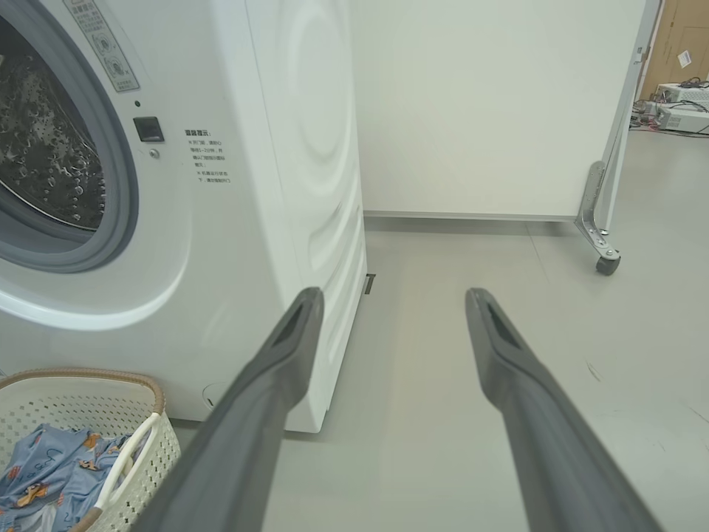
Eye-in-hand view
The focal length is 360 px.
In the comparison between the cream basket @ (x=40, y=414) and the caster @ (x=605, y=262), the closer to the camera is the cream basket.
The depth of the white washing machine @ (x=262, y=207) is 34 centimeters.
The direct distance between the white washing machine @ (x=262, y=207) and the cream basket @ (x=40, y=414) works out to 50 centimeters.
Seen from the camera, point (x=478, y=436) lies at a depth of 52 centimeters.
